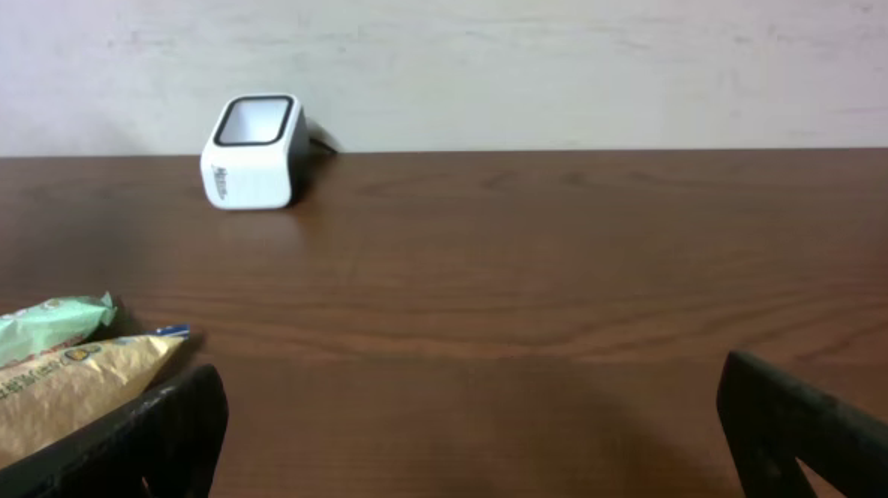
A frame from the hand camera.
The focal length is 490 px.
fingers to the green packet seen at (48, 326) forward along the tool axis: 17.6 cm.
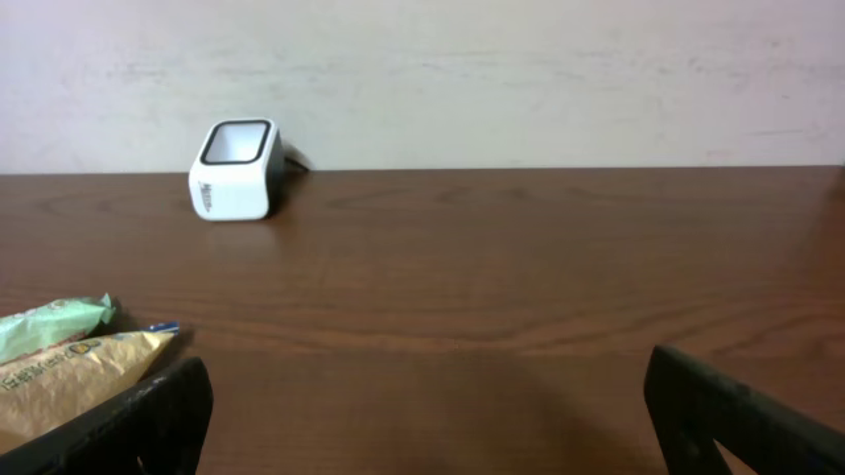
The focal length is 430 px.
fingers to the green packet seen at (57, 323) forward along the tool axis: 17.7 cm.
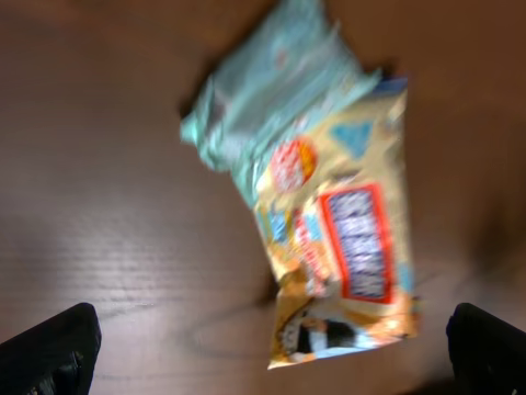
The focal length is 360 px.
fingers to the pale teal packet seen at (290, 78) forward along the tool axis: 15.1 cm.
